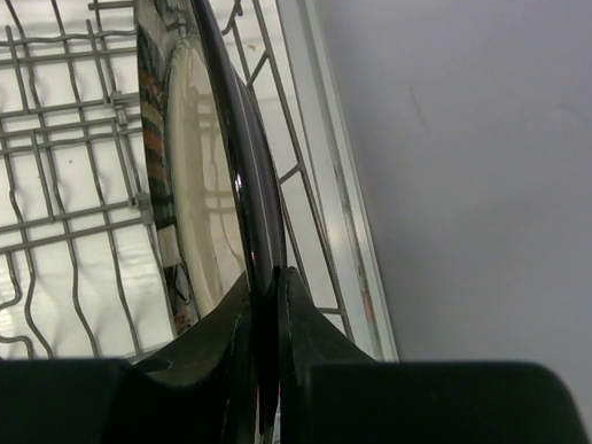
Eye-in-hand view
What's the camera depth reading for the beige plate @ (194, 168)? No need to be exact.
roughly 22 cm

Estimate how far from the lens point (375, 310) is. No need to be exact.
roughly 43 cm

Say the depth of point (356, 131). No need to be exact.
roughly 44 cm

Give me the range from the camera to point (585, 271). No need to be exact.
roughly 25 cm

For this image, determine the depth of point (16, 49). No need to be exact.
roughly 34 cm

How far does the camera sit from point (591, 134)? No need to be exact.
roughly 23 cm

Work out how far point (423, 169) is from the camera's viewpoint. No need to be exact.
roughly 36 cm

what is distance between point (591, 134) and the beige plate @ (194, 168)
No need to be exact.
roughly 20 cm

